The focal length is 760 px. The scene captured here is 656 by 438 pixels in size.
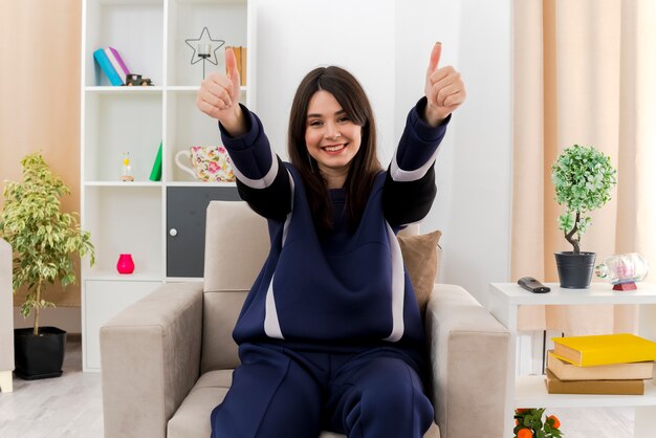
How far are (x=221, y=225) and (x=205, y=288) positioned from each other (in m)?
0.17

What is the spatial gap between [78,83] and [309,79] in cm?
207

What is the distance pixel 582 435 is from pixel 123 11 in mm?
2582

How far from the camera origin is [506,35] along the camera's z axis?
9.37 feet

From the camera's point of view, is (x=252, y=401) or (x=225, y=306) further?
(x=225, y=306)

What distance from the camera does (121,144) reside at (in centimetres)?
344

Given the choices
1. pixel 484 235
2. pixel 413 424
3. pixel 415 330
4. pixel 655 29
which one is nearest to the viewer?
pixel 413 424

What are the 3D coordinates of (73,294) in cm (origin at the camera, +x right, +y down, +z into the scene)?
(-118, 35, 350)

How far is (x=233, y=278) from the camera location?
1.96 meters

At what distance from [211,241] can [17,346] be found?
152 cm

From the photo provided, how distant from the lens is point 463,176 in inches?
120

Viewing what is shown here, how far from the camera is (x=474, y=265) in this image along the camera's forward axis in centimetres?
301

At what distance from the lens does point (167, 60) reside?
3.13m

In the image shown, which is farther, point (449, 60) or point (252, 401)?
point (449, 60)

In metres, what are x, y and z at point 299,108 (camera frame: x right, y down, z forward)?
(-0.07, -0.26, 1.76)

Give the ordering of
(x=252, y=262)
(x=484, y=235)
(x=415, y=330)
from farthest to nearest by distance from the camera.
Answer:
(x=484, y=235) → (x=252, y=262) → (x=415, y=330)

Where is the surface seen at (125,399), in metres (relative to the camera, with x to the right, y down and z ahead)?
(-0.40, 0.36, 1.51)

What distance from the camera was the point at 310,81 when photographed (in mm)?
1747

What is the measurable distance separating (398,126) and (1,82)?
1.82 meters

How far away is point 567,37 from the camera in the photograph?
8.74ft

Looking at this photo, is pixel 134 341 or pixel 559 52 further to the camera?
pixel 559 52

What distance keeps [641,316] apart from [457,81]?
3.26 ft

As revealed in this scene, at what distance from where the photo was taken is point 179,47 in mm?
3354
